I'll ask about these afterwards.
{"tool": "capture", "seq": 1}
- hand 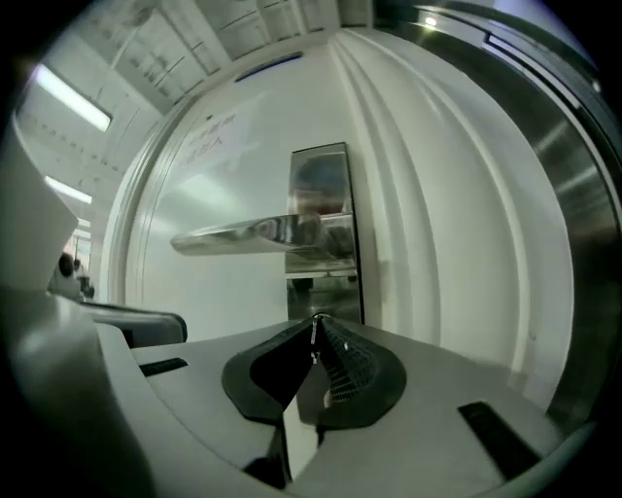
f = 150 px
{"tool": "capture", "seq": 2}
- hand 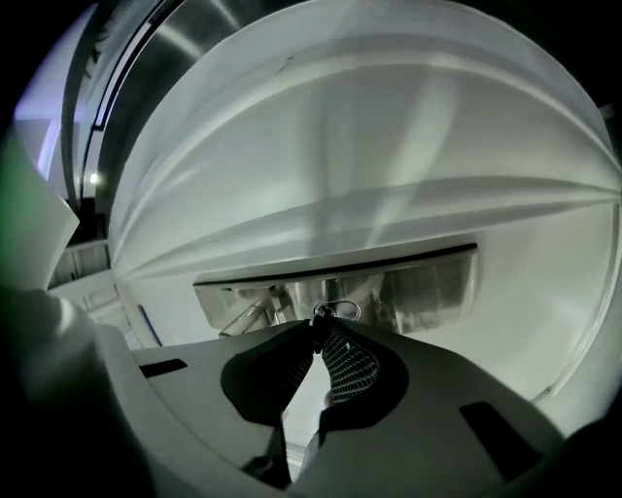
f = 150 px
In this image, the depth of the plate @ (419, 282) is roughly 9.4 cm.
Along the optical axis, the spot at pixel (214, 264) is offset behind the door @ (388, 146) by 5.5 cm.
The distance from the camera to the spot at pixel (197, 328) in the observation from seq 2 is 21.1 cm.
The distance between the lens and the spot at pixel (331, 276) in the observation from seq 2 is 11.3 cm.
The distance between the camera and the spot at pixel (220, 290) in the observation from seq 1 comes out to 16.5 cm.
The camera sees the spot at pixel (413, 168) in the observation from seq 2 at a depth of 6.1 cm.
